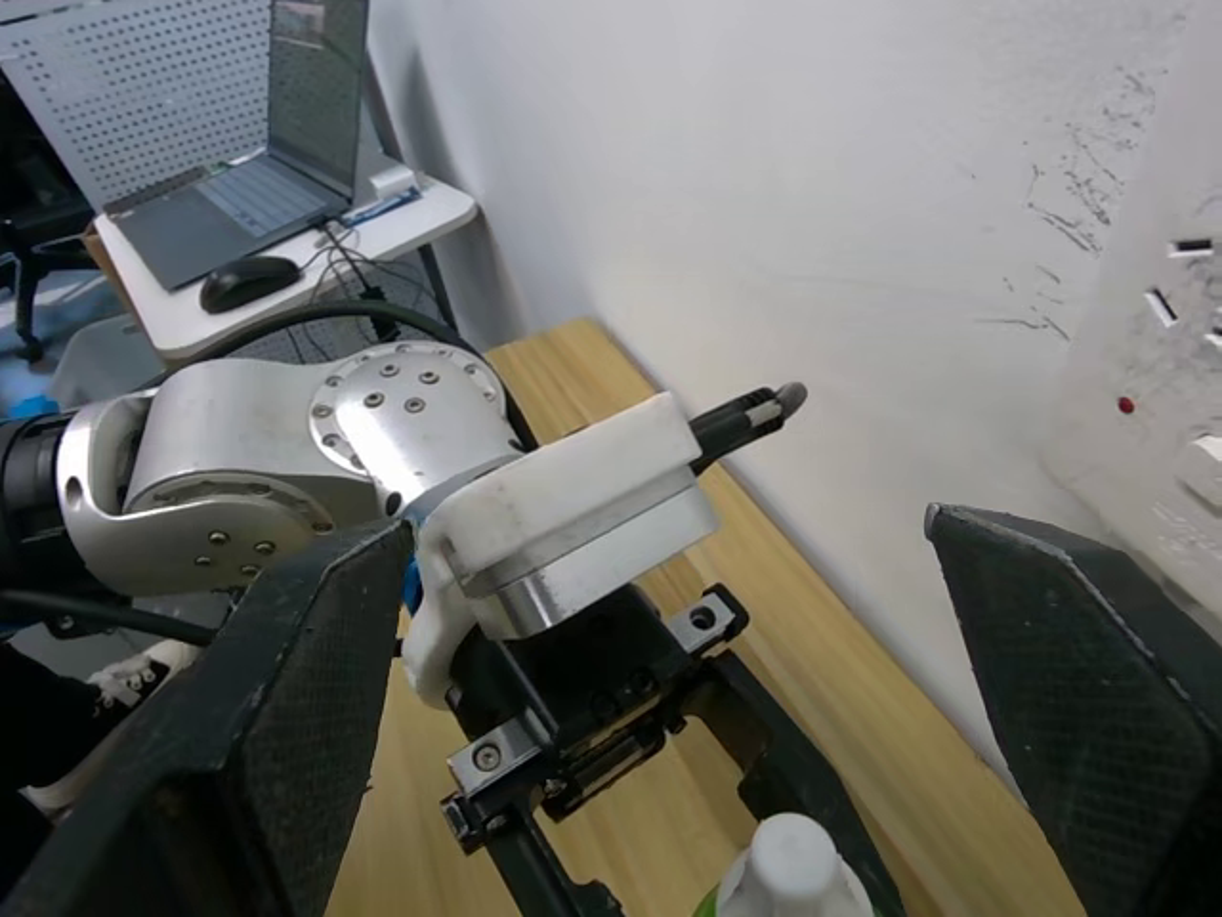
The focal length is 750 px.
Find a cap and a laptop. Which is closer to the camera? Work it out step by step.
Cap: pixel (783, 881), depth ≈ 10.7 cm
Laptop: pixel (251, 191), depth ≈ 94.2 cm
Comparison: 10.7 < 94.2
Answer: cap
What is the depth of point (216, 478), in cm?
18.8
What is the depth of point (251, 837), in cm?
6.1
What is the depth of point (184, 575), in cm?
20.3
